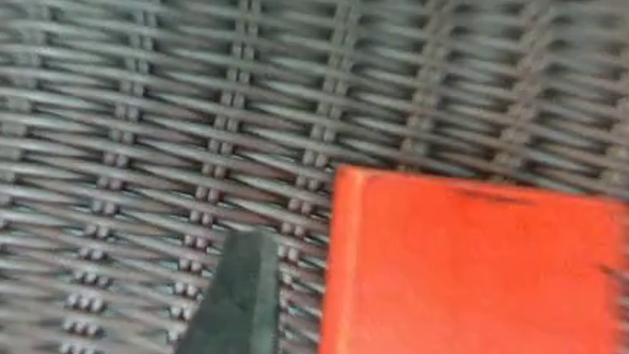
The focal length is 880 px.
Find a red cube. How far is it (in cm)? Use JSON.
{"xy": [475, 274], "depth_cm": 15.1}
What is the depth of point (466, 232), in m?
0.152
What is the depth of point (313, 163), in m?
0.200
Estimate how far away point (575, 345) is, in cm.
15.0
